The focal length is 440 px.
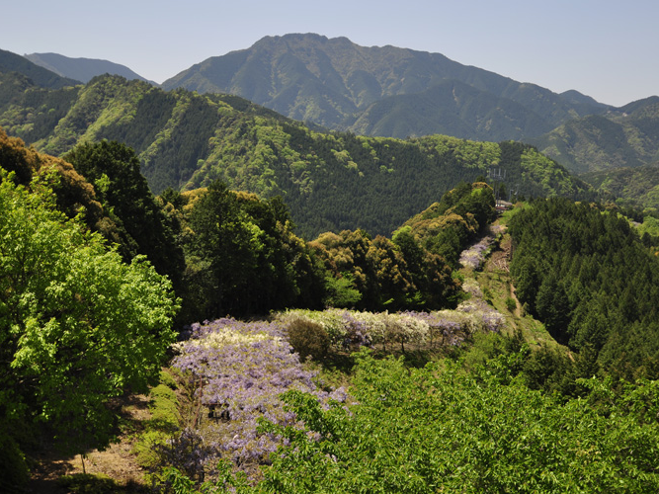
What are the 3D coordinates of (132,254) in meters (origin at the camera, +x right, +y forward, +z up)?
(-15.93, 35.61, -0.61)

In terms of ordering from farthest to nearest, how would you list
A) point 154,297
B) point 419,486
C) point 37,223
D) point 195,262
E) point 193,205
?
1. point 193,205
2. point 195,262
3. point 154,297
4. point 37,223
5. point 419,486

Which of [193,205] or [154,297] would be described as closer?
[154,297]

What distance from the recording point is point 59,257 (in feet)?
55.1

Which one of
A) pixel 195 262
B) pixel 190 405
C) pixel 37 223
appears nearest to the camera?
pixel 37 223

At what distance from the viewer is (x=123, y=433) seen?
78.3 ft

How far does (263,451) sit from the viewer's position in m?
21.9

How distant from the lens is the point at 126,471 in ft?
68.7

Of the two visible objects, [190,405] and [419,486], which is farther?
[190,405]

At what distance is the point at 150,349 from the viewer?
782 inches

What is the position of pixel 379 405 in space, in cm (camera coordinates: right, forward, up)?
(238, 2056, -748)

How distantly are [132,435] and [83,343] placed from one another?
8.95m

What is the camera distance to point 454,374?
84.0 ft

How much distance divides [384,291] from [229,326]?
35007 mm

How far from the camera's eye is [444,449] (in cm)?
1679

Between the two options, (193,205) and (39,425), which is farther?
(193,205)

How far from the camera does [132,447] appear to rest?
22.9m

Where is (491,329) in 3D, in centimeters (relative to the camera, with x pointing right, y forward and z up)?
(2401, 6438, -1224)

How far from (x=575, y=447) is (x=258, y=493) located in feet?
41.9

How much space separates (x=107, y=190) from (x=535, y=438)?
129ft

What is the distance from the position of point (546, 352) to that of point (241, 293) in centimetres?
3578

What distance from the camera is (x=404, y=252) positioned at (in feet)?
246

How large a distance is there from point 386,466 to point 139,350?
1098 cm
